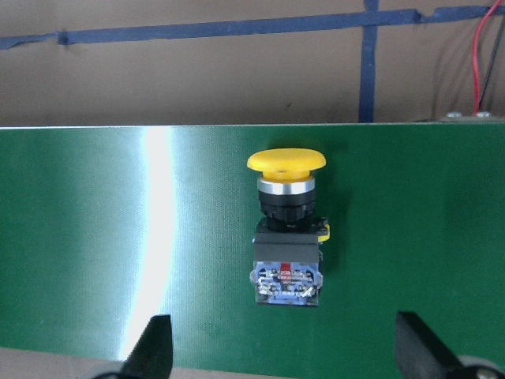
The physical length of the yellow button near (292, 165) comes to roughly 41 mm.
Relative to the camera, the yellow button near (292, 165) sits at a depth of 180 mm.
